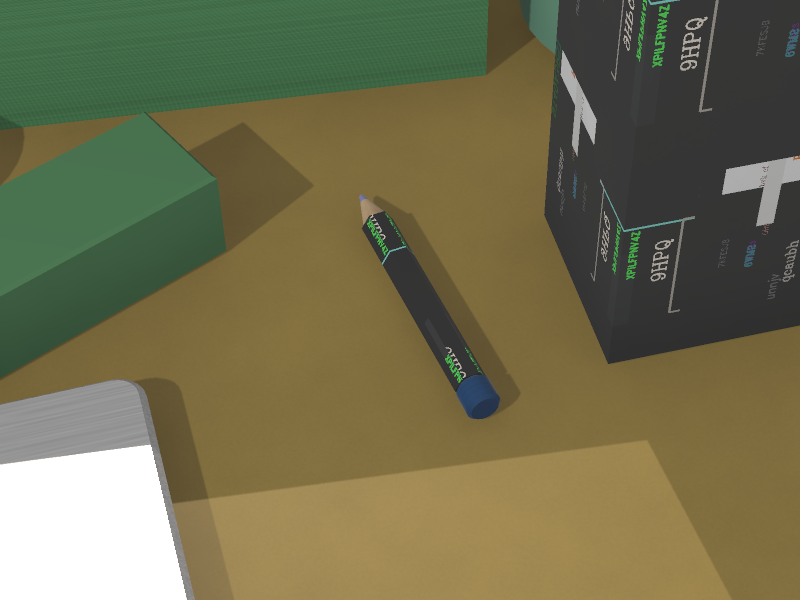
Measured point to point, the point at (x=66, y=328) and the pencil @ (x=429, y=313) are 104 mm apart.
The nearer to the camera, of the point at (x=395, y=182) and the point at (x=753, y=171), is the point at (x=753, y=171).
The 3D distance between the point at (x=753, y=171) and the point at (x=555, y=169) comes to 77 mm.
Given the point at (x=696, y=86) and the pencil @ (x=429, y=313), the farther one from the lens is the pencil @ (x=429, y=313).
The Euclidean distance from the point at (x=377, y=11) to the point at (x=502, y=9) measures 67 mm.
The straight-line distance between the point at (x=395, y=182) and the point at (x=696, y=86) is 145 mm.
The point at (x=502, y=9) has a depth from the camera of 604 mm.
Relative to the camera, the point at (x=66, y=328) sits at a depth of 500 mm.
